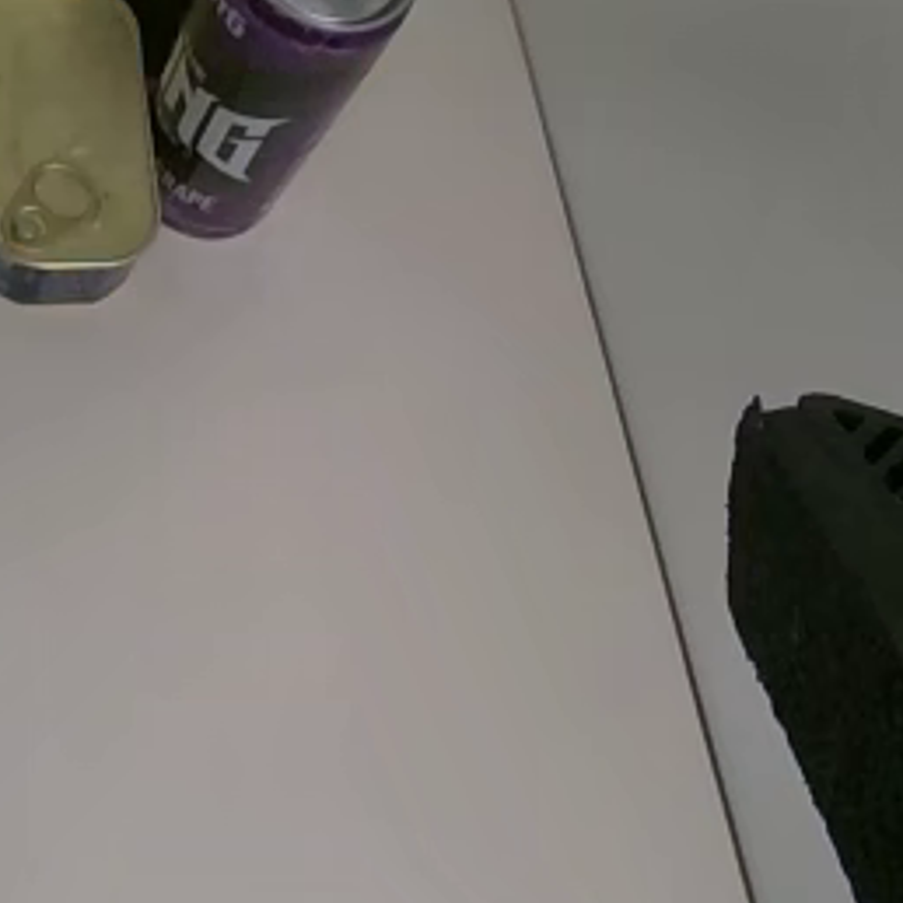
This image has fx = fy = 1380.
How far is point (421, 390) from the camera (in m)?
0.512
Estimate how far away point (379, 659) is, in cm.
47.6
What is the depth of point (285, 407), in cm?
49.2
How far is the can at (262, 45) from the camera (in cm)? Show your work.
Physical size ≈ 5.2 cm
Edge pixels: (189, 9), (352, 91)
Apparent size = √((352 − 189)² + (91 − 9)²) = 182 px
Distance from the camera = focal length × physical size ÷ apparent size = 1380 × 5.2 ÷ 182 = 39.4 cm
